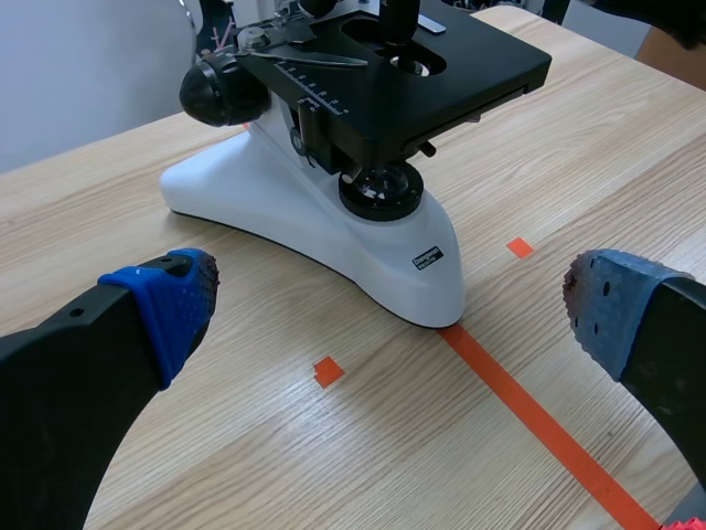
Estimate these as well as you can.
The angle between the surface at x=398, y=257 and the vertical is 68 degrees.
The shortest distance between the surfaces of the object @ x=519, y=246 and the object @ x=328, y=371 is 198 mm.
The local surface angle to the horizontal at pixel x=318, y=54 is 2 degrees.
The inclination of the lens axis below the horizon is 51 degrees.
